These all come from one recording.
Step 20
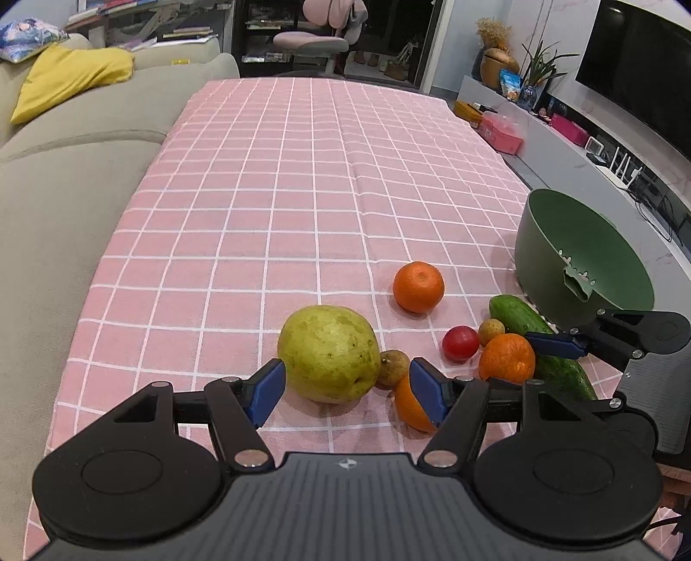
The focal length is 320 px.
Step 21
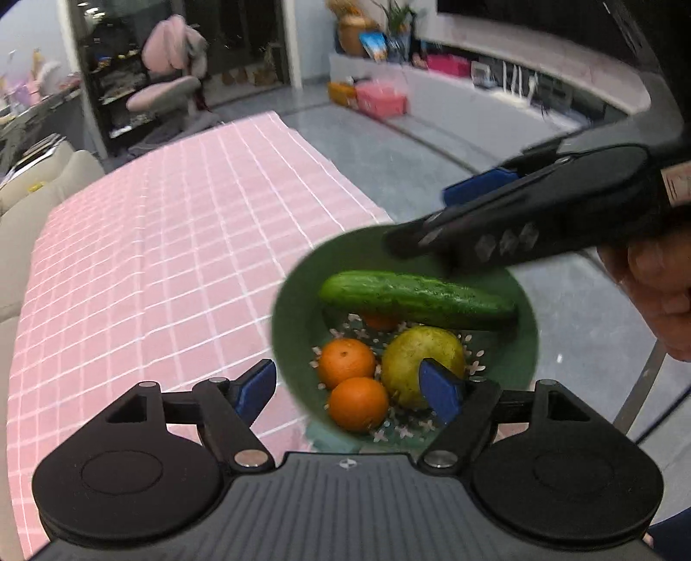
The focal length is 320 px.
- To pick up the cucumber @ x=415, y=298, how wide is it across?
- About 3.4 cm
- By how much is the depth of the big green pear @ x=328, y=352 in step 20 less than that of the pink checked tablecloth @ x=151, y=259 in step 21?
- 21.1 cm
